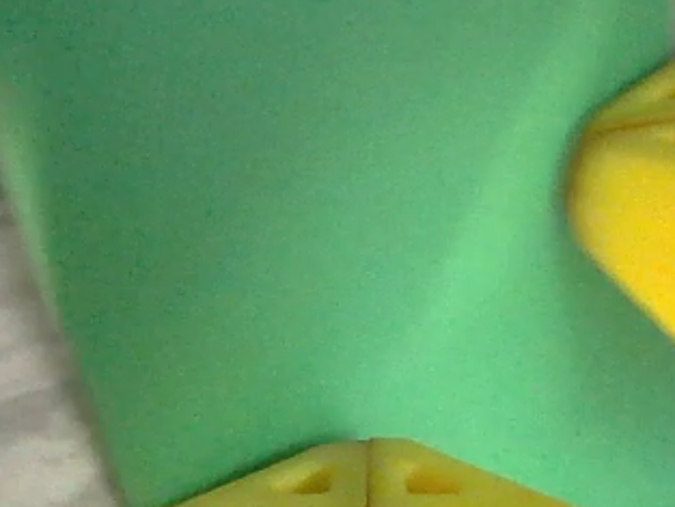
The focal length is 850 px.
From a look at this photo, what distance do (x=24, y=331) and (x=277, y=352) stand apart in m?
0.03

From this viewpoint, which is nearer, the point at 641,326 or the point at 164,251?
the point at 164,251

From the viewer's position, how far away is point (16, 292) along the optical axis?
2.44 inches

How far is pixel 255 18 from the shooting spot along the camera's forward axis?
6.5cm

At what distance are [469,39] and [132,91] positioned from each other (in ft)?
0.13

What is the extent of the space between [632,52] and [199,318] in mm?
74

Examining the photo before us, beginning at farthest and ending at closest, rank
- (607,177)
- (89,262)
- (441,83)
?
1. (607,177)
2. (441,83)
3. (89,262)

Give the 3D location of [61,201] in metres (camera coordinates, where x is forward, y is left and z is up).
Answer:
(0.059, 0.019, 0.004)

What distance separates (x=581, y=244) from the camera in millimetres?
116

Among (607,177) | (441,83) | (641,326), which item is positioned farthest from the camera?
(641,326)

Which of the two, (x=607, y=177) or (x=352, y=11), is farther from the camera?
(x=607, y=177)

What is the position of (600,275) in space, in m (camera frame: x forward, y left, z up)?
(0.126, -0.039, -0.003)

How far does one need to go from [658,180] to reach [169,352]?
0.06 meters

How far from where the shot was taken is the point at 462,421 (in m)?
0.11

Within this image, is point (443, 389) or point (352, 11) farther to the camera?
point (443, 389)

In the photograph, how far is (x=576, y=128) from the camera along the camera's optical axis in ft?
0.36

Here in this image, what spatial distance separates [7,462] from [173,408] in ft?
0.05

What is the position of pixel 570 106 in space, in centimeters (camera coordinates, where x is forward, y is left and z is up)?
(10.6, -3.0, 1.9)

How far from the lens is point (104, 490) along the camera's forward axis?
75 millimetres

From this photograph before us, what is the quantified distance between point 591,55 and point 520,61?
0.02 metres

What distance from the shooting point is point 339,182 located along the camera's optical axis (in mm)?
79

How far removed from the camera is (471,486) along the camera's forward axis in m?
0.08

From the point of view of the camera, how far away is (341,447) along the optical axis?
0.291ft
